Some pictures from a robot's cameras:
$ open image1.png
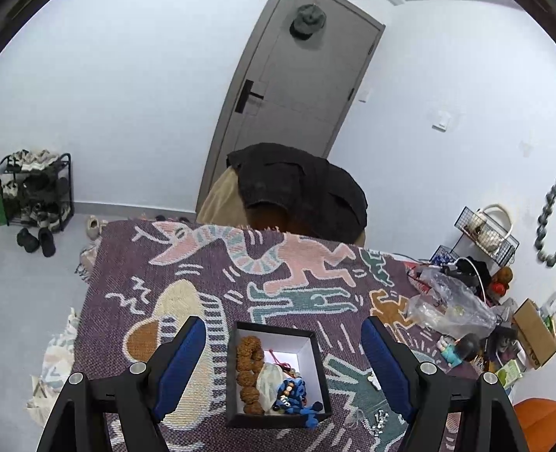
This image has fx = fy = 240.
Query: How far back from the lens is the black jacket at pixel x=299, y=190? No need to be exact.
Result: 707mm or so.
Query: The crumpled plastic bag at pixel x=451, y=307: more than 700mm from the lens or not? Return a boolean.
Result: False
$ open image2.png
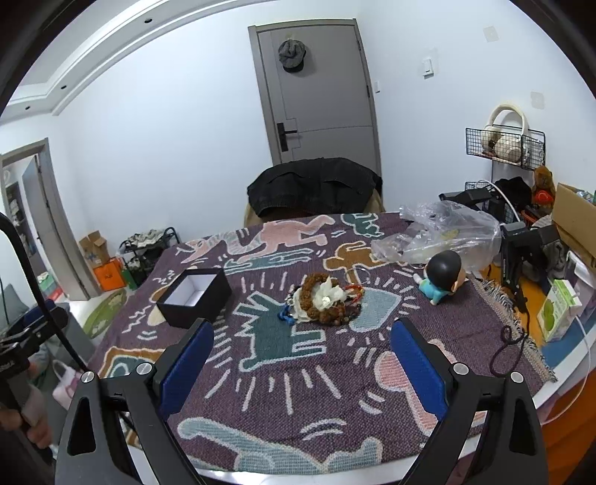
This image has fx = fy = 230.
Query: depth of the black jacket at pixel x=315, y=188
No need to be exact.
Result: The camera is 807mm from the black jacket at pixel x=315, y=188.
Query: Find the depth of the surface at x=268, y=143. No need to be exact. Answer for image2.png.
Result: Around 1637mm.
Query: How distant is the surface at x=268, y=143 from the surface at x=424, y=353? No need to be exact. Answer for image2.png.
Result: About 1841mm.
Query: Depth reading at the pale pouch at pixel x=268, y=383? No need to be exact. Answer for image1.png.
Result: The depth is 228mm.
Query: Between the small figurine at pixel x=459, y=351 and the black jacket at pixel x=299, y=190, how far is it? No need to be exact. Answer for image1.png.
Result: Approximately 604mm.
